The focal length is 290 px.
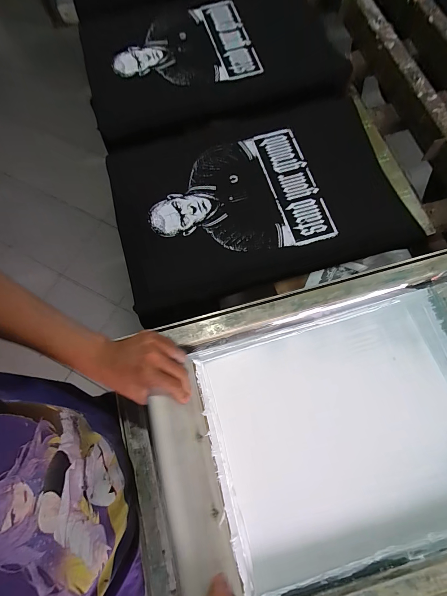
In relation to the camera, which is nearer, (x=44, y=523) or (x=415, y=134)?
(x=44, y=523)

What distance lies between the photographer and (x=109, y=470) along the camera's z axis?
0.335 m

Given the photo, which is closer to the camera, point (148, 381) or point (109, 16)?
point (148, 381)

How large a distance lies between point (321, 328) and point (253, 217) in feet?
0.875

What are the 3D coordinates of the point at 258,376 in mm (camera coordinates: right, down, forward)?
(63, 143, 481)

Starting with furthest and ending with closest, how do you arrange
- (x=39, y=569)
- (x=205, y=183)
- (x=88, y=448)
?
(x=205, y=183) → (x=88, y=448) → (x=39, y=569)

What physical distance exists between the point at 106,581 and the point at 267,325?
406 millimetres

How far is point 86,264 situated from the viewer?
1.743 meters

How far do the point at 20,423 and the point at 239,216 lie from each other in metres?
0.507

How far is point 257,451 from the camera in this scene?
0.435 meters

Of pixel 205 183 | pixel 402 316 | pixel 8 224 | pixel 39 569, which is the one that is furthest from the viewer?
pixel 8 224

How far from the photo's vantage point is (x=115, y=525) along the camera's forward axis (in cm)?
30.0

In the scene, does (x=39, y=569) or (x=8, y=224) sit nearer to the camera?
(x=39, y=569)

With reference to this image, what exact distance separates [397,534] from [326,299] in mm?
372

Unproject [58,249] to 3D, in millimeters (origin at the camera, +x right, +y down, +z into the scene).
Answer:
(-953, -248, 1806)

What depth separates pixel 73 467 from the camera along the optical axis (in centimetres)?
27.2

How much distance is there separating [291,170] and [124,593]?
78.7 cm

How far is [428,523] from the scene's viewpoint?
349mm

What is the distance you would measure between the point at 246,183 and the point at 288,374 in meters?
0.418

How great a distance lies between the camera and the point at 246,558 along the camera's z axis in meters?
0.347

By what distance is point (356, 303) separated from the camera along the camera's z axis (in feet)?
1.690

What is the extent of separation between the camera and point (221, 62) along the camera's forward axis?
82.6cm

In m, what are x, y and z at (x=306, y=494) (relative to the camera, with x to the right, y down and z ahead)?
(0.129, 0.304, 0.387)
